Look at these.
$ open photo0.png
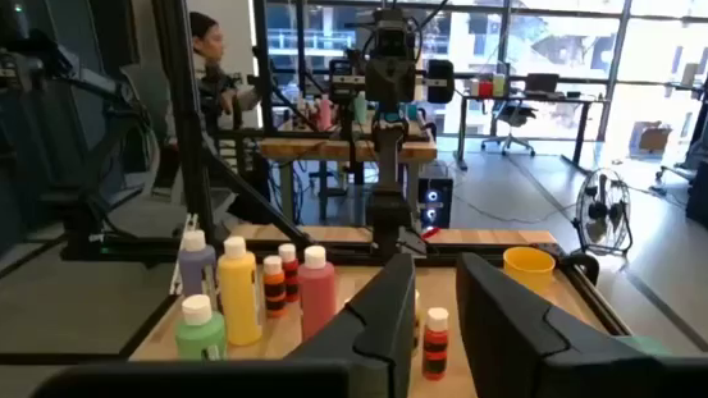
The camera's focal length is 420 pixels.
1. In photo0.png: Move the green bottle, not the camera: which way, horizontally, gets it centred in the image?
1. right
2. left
1
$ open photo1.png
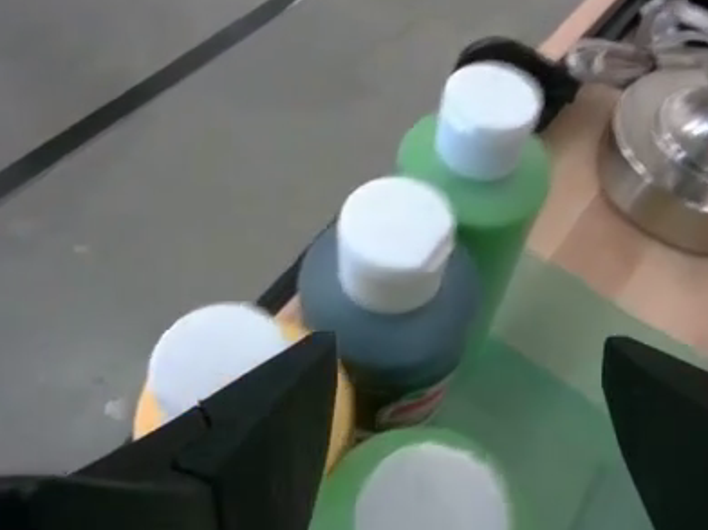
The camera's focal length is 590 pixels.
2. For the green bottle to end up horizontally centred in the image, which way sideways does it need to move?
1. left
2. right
1
